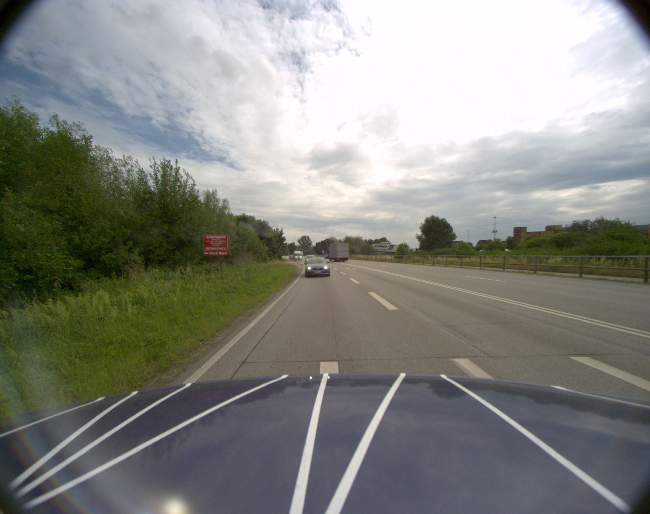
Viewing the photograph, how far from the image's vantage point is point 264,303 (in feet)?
27.2

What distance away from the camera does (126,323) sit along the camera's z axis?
4.73 metres

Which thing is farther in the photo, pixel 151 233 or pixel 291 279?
pixel 291 279

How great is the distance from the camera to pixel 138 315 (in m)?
5.57

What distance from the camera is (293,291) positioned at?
1099 cm

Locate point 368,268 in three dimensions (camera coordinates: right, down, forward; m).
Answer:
(4.47, 1.01, 24.30)

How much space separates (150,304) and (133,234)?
9.33 m

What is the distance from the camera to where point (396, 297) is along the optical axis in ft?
28.0

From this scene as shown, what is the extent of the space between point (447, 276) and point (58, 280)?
18.7 meters

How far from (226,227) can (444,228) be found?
201ft

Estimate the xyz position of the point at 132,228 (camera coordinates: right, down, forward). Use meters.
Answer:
(-11.87, -1.89, 13.95)

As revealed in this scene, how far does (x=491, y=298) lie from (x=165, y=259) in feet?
52.7

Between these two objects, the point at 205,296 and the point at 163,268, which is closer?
the point at 205,296

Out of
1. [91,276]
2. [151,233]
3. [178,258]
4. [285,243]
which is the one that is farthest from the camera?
[285,243]

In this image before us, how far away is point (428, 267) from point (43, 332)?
24.7 meters

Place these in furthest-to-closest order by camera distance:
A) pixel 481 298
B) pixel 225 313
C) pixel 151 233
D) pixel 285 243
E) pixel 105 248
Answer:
1. pixel 285 243
2. pixel 151 233
3. pixel 105 248
4. pixel 481 298
5. pixel 225 313

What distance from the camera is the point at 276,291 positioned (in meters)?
10.8

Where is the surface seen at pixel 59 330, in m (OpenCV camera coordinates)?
(-4.44, 1.17, 3.79)

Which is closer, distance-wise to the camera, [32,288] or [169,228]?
[32,288]

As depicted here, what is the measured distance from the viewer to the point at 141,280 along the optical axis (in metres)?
9.17

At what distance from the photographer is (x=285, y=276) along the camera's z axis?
17.3 metres

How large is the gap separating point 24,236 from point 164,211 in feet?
28.0

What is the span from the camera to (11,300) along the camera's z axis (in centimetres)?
735
